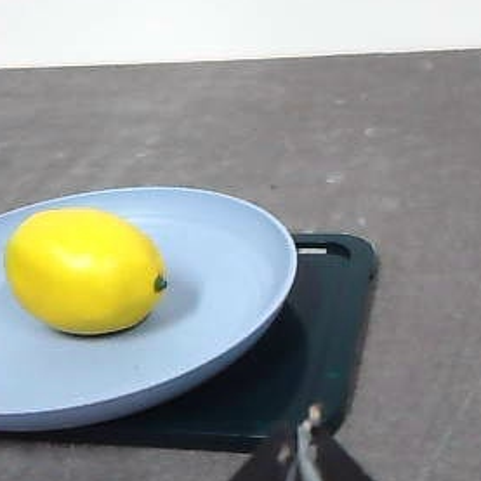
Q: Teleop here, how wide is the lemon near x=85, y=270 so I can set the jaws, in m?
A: 0.071 meters
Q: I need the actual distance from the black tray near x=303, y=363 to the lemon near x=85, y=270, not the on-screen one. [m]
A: 0.102 meters
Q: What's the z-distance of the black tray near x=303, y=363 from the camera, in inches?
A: 13.4 inches
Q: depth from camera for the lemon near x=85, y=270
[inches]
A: 13.3 inches
